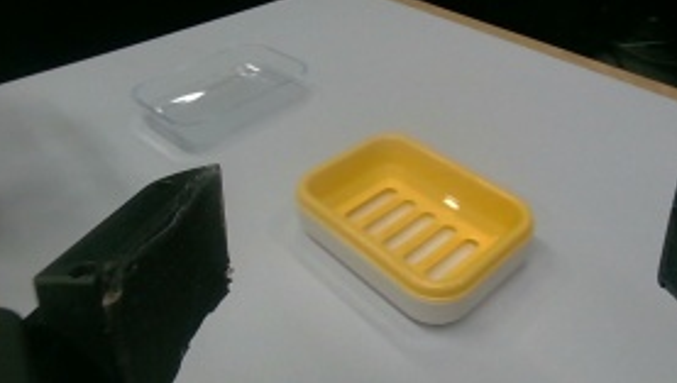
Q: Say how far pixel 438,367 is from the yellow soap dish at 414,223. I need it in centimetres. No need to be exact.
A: 10
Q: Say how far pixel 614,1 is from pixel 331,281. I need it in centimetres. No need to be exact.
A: 197
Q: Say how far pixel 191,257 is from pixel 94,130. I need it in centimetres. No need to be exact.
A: 43
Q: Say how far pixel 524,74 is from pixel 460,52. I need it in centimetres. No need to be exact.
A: 8
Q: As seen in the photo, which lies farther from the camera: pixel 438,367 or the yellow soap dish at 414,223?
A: yellow soap dish at 414,223
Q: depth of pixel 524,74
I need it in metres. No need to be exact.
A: 0.50
